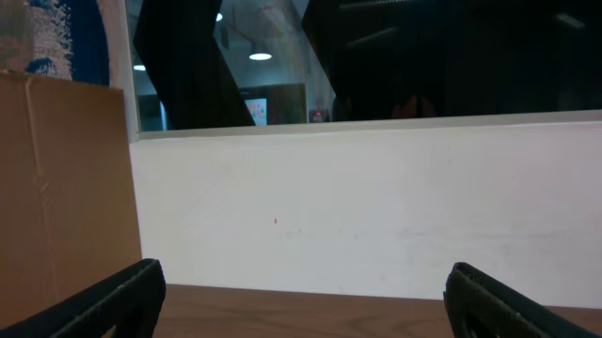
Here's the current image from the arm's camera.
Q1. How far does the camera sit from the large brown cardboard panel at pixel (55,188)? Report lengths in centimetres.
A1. 53.4

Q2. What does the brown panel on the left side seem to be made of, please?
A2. It seems to be made of cardboard.

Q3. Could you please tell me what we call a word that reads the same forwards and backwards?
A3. A palindrome.

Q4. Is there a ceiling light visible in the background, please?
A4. Yes, there is.

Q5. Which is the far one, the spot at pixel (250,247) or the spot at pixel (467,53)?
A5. spot at pixel (250,247)

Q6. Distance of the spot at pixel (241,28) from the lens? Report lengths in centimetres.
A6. 67.1

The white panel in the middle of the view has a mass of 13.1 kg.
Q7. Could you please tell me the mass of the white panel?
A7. The white panel has a mass of 13.1 kg.

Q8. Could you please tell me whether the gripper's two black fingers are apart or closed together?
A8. The two black fingers are apart.

